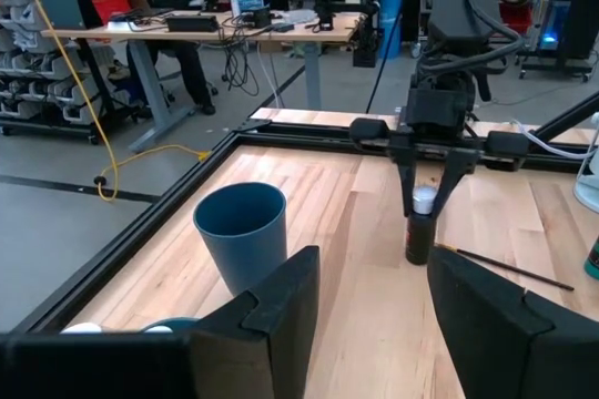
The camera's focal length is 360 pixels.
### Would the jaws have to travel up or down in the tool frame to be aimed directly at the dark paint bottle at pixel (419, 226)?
down

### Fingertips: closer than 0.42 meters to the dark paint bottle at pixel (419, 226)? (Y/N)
Y

